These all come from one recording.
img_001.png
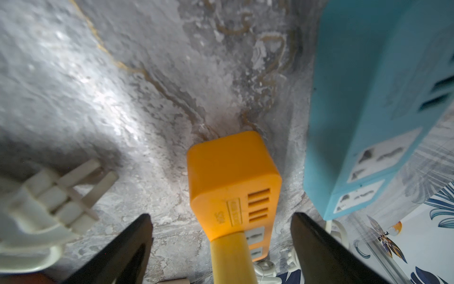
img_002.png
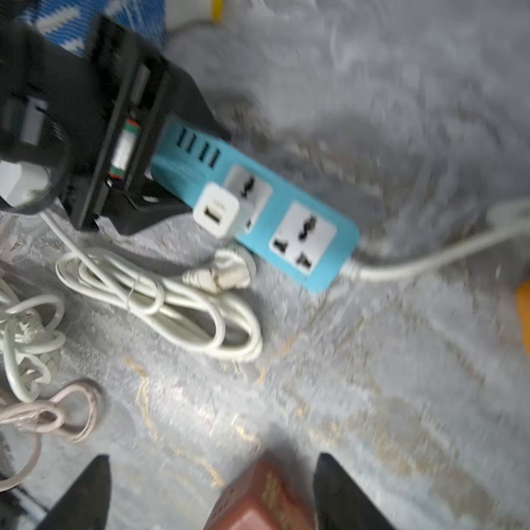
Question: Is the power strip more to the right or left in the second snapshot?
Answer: Left

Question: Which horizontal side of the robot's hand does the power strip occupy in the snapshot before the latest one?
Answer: Right

